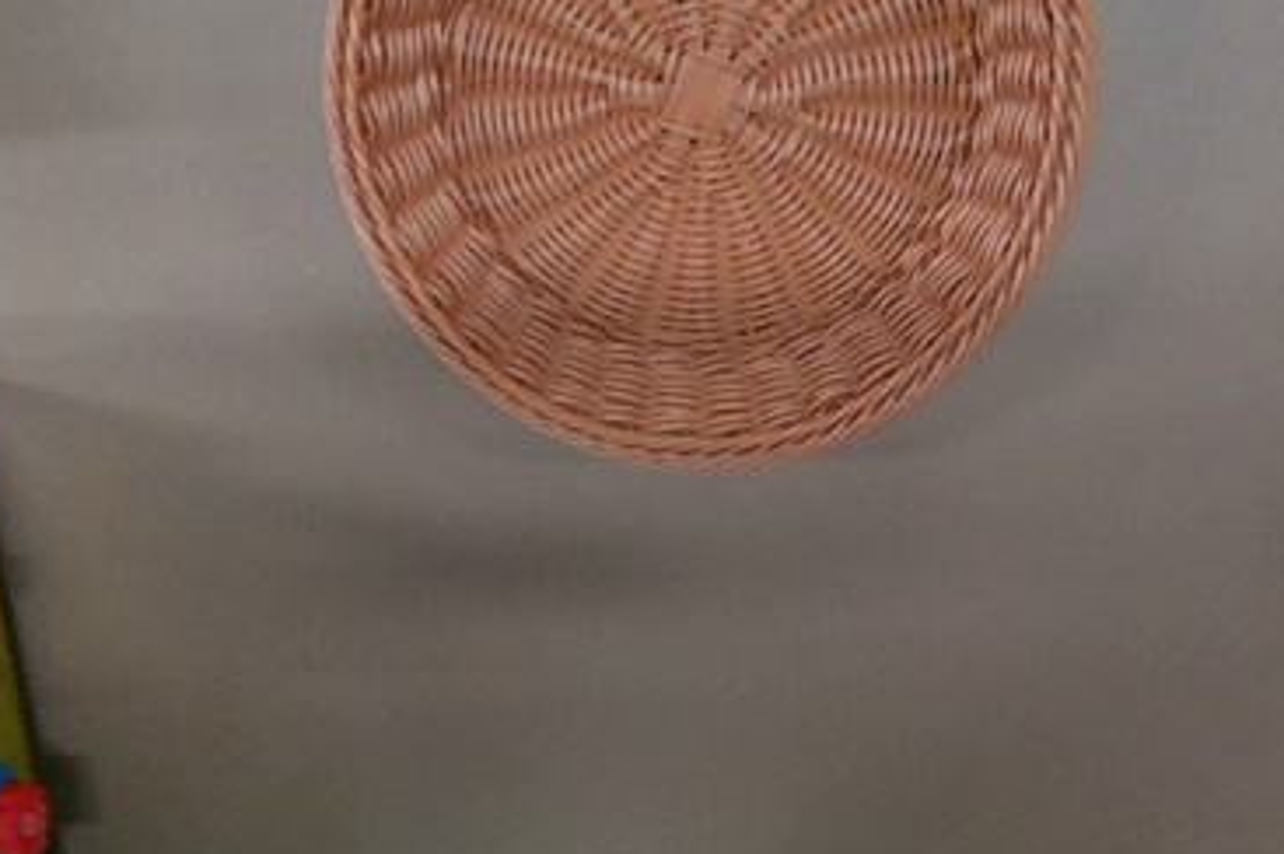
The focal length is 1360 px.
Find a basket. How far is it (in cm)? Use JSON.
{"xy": [715, 8], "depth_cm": 54.4}
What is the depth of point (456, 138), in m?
0.57
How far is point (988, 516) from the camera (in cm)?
63.6
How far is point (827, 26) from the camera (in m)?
0.54
